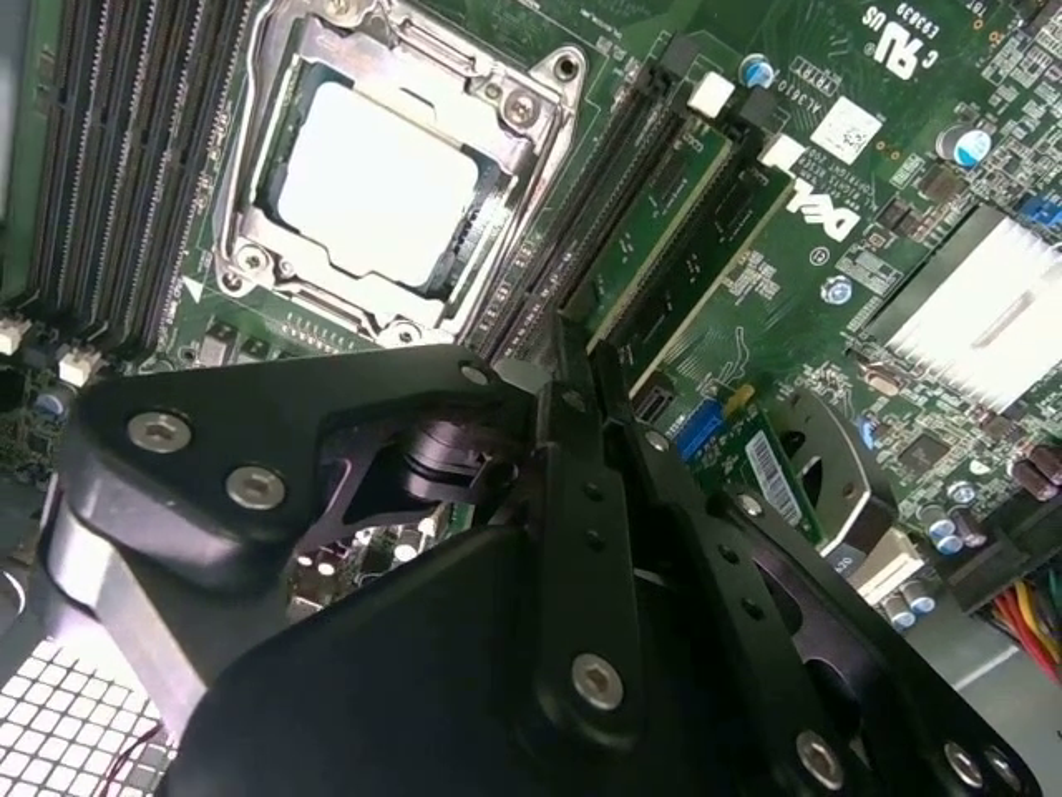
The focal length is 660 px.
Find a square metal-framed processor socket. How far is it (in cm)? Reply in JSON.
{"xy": [395, 156], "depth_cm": 16.1}
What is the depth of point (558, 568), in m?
0.078
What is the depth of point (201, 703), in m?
0.054
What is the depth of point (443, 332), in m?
0.190
